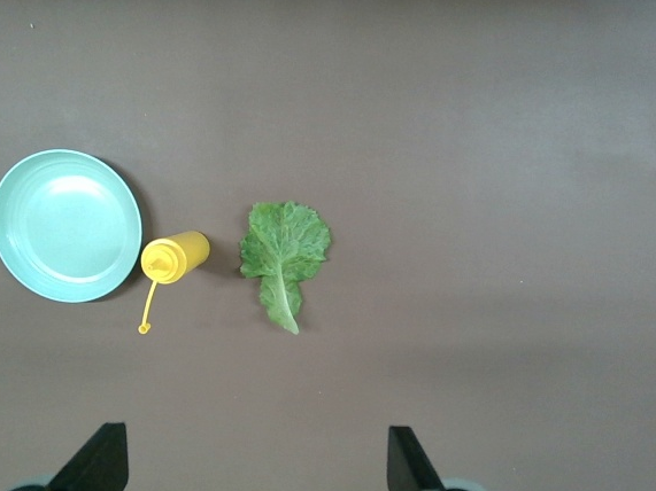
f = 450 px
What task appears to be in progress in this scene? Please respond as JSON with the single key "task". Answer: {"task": "handling or arranging food-related items on a flat surface with a gripper"}
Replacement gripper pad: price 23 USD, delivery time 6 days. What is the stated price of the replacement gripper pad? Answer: The stated price of the replacement gripper pad is 23 USD.
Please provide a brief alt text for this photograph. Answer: Tabletop items viewed from a gripper camera
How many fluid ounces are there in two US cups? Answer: There are 16 US fluid ounces in two US cups.
Distance from the end of the fingers to the green lettuce leaf near (285, 257), please. Answer: The fingertips are 421 millimeters from the green lettuce leaf near (285, 257).
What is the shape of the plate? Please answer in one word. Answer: Round
